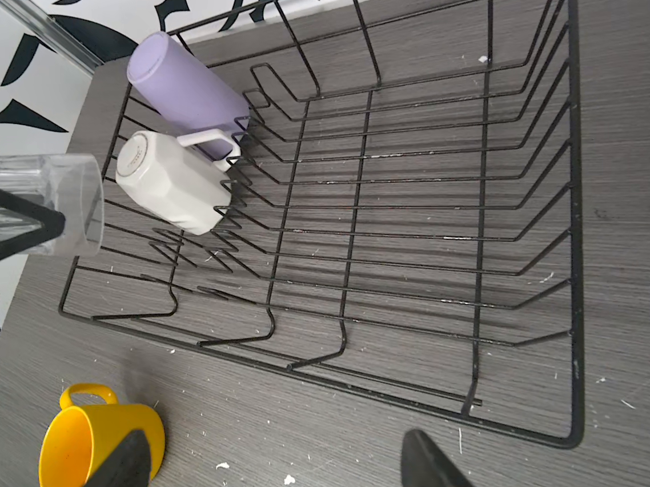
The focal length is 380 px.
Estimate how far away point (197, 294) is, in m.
0.46
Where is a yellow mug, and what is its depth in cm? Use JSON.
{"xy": [75, 461], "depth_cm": 38.4}
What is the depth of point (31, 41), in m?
0.71
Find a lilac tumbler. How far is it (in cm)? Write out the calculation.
Pixel: (189, 95)
Endpoints: (165, 118), (207, 68)
Apparent size = √((207 - 165)² + (118 - 68)²) = 65 px
Physical size ≈ 6.7 cm
Depth = focal length · physical size / apparent size = 380 · 6.7 / 65 = 39.2 cm
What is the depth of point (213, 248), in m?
0.44
